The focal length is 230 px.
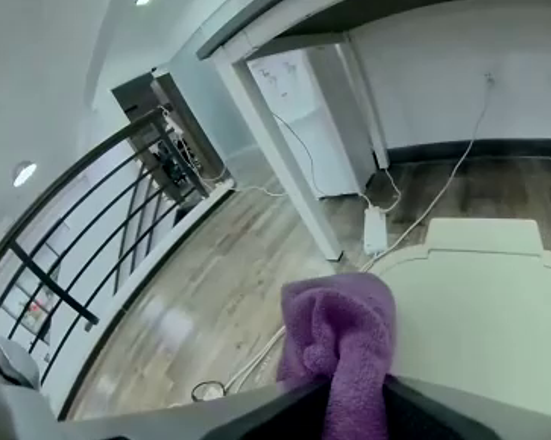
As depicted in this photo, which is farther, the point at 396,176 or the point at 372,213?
the point at 396,176

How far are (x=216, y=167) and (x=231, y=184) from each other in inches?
8.93

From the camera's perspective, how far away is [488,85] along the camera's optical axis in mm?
666

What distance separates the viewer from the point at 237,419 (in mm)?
59

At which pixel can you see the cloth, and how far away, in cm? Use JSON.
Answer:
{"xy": [337, 323], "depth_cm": 10.2}

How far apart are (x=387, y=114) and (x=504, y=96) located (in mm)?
568

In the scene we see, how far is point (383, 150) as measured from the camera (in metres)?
1.154

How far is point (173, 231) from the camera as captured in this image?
2183 mm

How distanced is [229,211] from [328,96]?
1261 mm

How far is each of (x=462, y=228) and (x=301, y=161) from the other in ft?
3.476

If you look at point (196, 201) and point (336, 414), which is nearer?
point (336, 414)

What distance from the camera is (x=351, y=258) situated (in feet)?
2.550

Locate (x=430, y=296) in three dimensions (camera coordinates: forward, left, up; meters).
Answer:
(0.124, -0.102, -0.050)

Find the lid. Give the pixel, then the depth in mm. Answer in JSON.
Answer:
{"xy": [524, 330], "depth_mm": 68}

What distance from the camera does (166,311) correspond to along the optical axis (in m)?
1.266

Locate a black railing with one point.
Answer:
(90,254)

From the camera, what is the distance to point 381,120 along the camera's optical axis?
3.617ft

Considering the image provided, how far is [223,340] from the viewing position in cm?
81.2

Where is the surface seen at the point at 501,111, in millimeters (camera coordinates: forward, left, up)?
(676, -933, 557)

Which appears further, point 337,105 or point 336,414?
point 337,105
